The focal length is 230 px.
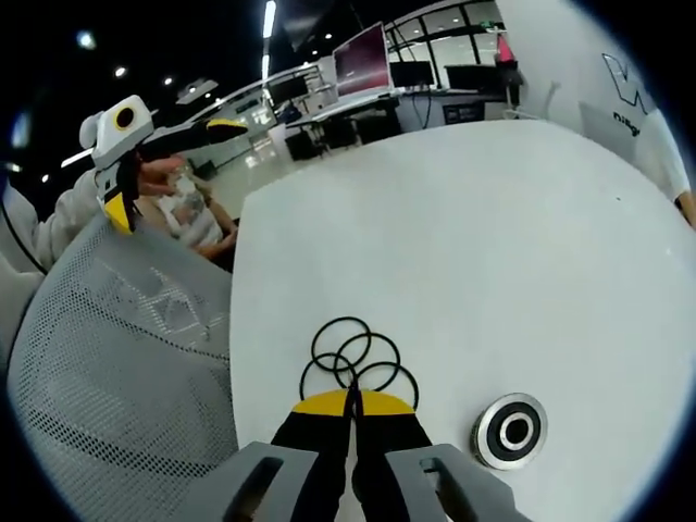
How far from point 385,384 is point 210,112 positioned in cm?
593.4

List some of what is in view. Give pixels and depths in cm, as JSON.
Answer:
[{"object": "white table", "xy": [489, 218], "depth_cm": 20.2}]

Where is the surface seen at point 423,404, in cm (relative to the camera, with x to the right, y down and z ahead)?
(4.2, 7.2, 11.3)

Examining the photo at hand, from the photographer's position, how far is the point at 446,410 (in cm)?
10.6

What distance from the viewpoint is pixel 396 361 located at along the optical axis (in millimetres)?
136

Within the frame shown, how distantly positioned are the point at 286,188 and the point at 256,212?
0.081m

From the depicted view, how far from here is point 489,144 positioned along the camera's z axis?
0.352 m

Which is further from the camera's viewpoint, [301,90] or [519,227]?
[301,90]

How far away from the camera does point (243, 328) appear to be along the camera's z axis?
7.50 inches

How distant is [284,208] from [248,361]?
253 millimetres

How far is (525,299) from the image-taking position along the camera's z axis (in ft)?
0.437

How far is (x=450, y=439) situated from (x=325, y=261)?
0.597ft

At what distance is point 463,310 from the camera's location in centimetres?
14.6

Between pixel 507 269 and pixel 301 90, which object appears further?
pixel 301 90

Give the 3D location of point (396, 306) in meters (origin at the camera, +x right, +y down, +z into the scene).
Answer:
(0.033, 0.021, 0.165)

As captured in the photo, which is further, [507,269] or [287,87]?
[287,87]

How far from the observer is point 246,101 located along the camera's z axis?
3557 mm

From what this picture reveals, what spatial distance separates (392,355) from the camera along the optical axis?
140 mm
